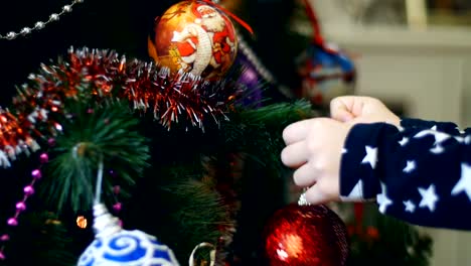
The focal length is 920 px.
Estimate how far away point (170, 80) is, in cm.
78.1
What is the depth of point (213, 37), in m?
0.839
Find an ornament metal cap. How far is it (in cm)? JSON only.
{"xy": [105, 222], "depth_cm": 68.9}
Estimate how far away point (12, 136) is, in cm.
70.8
